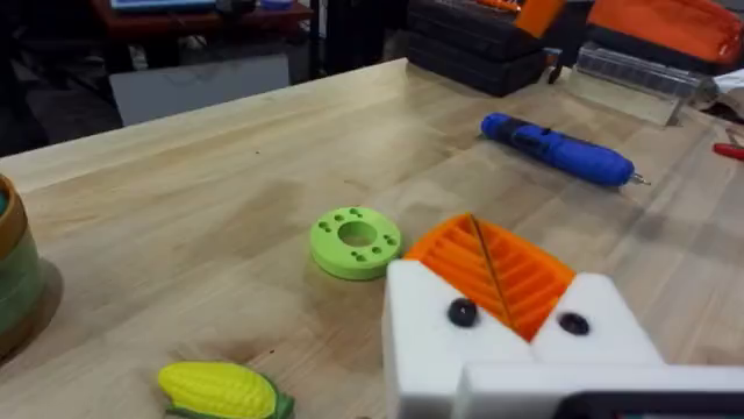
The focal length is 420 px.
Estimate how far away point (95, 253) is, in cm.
38.6
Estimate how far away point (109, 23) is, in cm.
121.1
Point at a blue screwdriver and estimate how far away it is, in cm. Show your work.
Position in the image: (585, 158)
Endpoints: (481, 125), (646, 180)
Span in the image = √((646 - 481)² + (180 - 125)²) = 174 px
Actual span ≈ 23.5 cm
Depth = focal length · actual span / span in the image = 420 · 23.5 / 174 = 56.7 cm
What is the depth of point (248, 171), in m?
0.51
